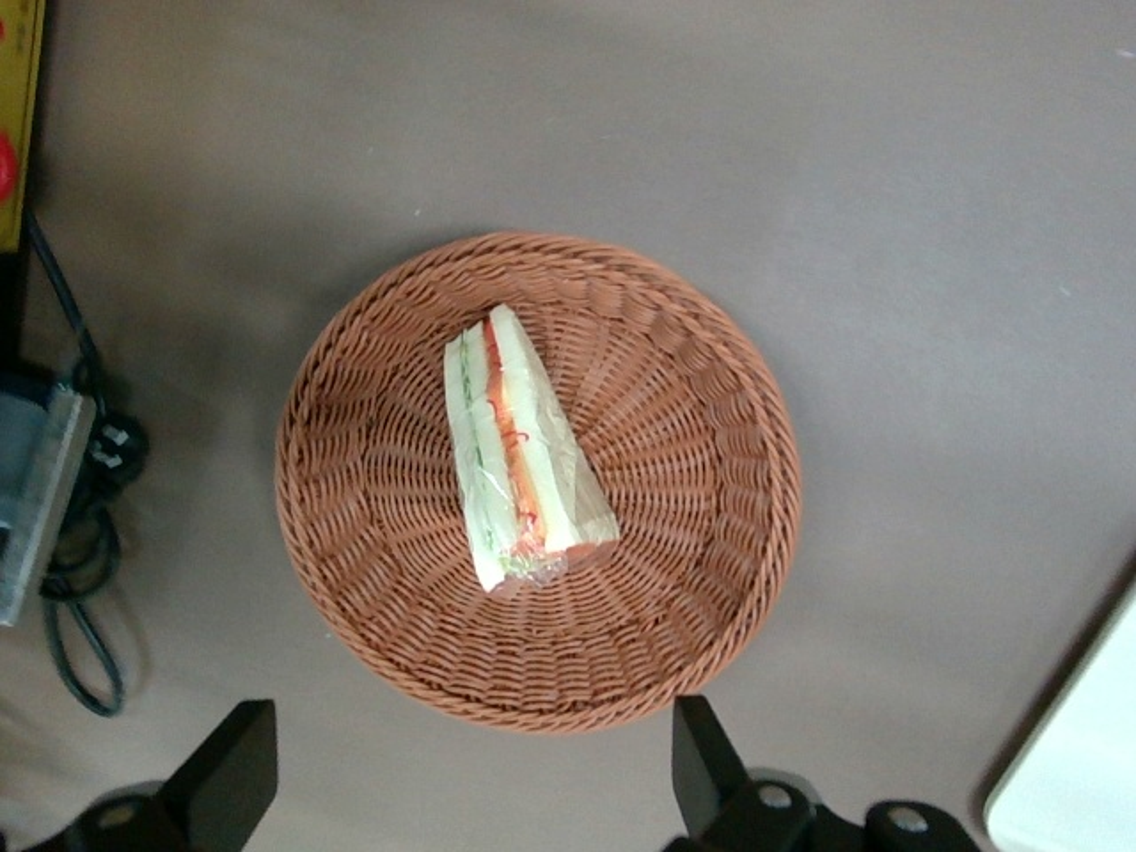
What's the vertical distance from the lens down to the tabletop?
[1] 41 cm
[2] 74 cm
1
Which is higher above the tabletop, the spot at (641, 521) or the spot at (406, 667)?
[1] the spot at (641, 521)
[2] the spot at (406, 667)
2
